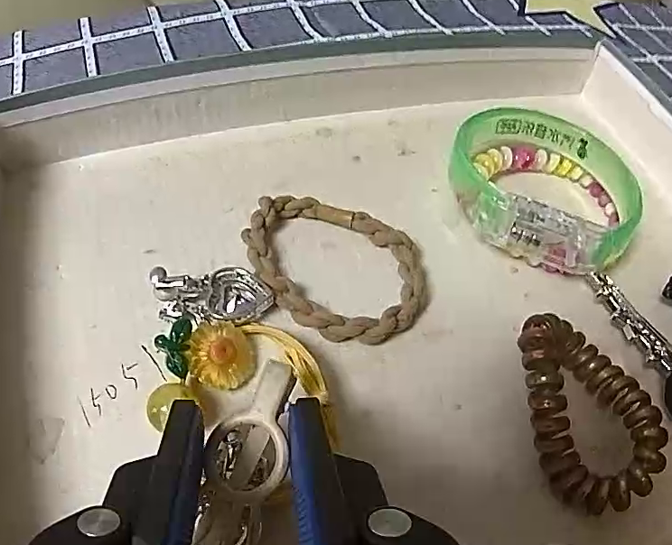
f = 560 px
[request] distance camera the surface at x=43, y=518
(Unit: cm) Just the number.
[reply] 11.7
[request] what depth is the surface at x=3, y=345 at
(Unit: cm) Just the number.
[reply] 14.2
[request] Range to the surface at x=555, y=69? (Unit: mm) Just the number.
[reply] 249
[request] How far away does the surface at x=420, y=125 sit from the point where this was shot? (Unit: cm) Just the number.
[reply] 22.8
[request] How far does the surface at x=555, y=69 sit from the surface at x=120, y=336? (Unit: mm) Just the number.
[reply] 231
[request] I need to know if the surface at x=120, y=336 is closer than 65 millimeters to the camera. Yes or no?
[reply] No.
